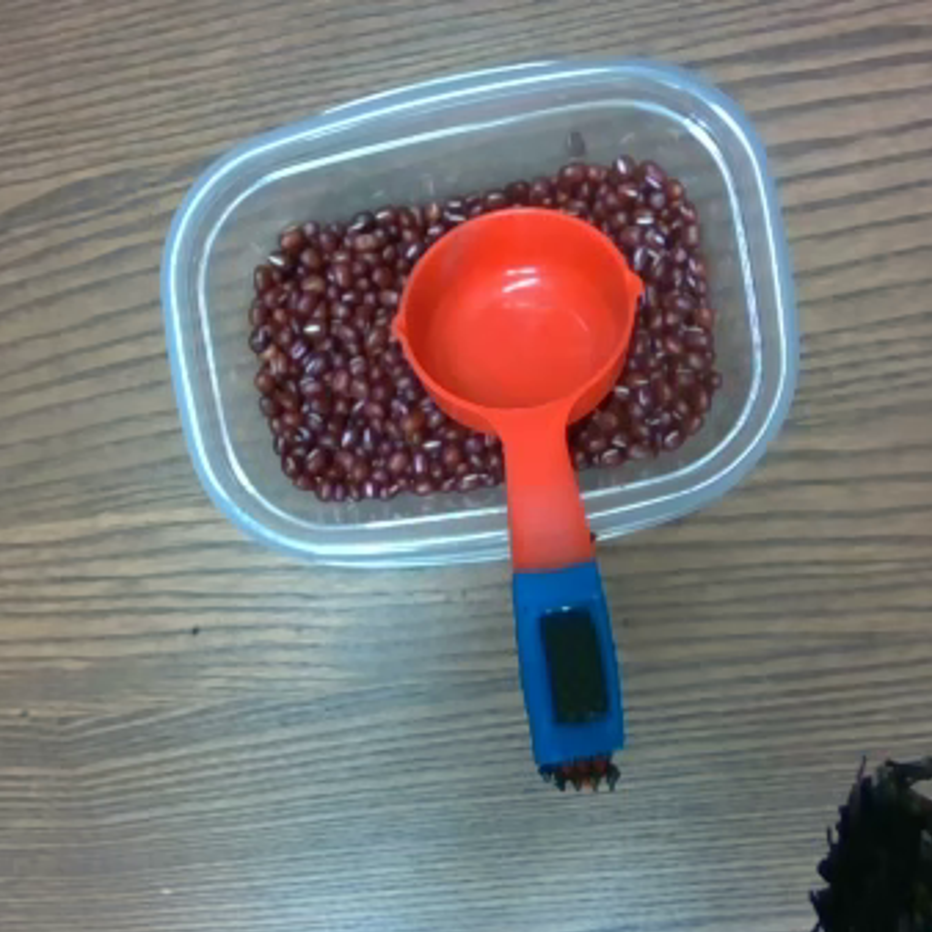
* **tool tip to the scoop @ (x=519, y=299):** 8in.
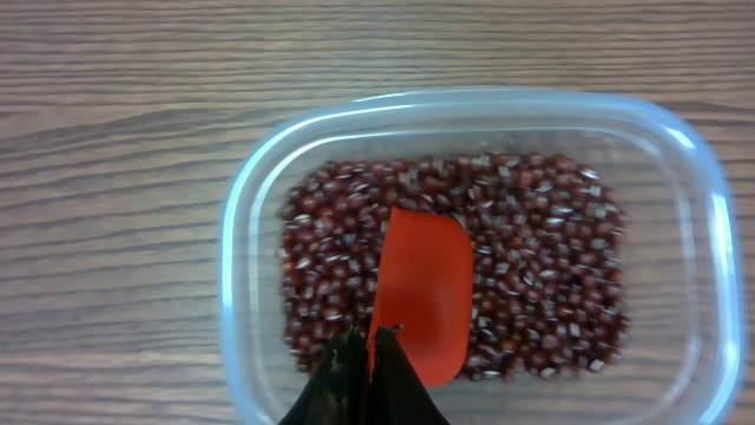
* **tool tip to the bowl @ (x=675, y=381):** 7in.
